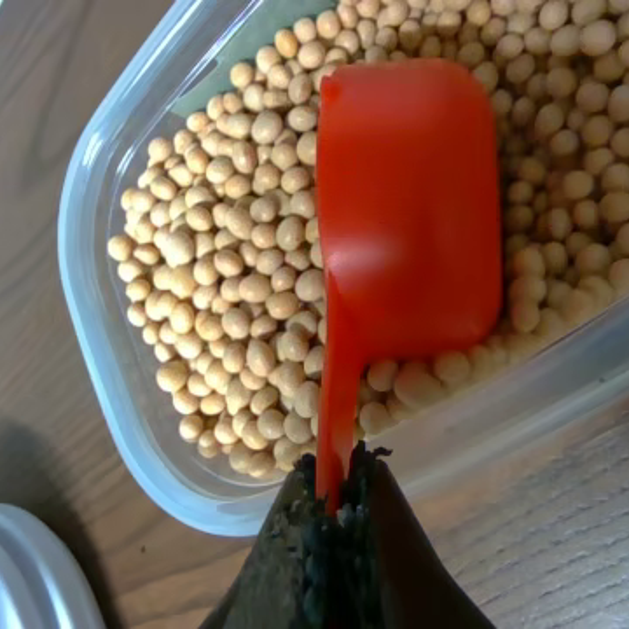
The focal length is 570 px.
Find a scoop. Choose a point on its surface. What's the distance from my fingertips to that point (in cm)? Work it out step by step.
Where the fingertips would meet: pixel (321, 519), depth ≈ 9.5 cm
Scoop: pixel (407, 177), depth ≈ 9.4 cm
Forward = object depth − fingertip depth = 9.4 − 9.5 = -0.1 cm
Right of the fingertips ≈ 1.4 cm
Down from the fingertips ≈ -5.7 cm
Straight-line distance = √(forward² + right² + down²) = √((-0.1)² + 1.4² + (-5.7)²) = 5.9 cm
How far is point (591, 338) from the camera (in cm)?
8.7
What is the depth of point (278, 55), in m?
0.139
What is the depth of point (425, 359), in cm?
10.7
